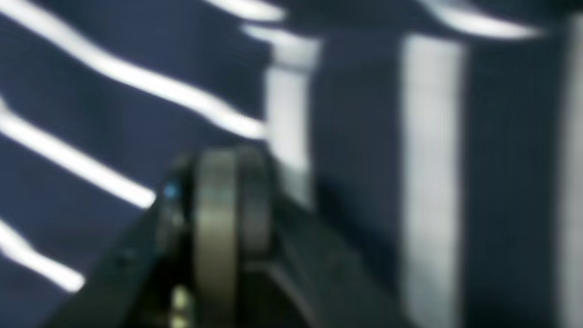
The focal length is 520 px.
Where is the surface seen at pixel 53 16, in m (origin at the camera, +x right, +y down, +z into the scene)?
(-0.066, -0.040, 0.138)

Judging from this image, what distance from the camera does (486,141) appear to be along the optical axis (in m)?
0.119

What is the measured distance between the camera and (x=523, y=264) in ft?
0.377

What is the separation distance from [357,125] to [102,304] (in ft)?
0.238

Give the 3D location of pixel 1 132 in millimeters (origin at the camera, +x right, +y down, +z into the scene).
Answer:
(-79, -9, 132)

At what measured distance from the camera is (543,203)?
0.117 m

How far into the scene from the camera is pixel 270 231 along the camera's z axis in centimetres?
9.1

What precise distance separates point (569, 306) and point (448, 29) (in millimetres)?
67

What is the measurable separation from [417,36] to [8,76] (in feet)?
0.349

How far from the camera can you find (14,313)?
0.123 metres

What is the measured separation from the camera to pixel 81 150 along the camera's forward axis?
130mm

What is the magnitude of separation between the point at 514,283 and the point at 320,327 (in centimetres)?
6.3

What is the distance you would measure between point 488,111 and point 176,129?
0.236 ft

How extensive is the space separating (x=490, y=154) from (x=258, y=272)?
61mm

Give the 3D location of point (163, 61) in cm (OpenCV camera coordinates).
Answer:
(-3.3, -2.6, 13.2)

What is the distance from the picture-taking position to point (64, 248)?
0.409 ft

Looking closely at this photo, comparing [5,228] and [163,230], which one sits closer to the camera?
[163,230]

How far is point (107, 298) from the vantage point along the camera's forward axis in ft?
0.235

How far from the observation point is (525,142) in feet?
0.392

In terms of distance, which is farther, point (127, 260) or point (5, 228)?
point (5, 228)

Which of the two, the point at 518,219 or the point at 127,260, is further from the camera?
the point at 518,219
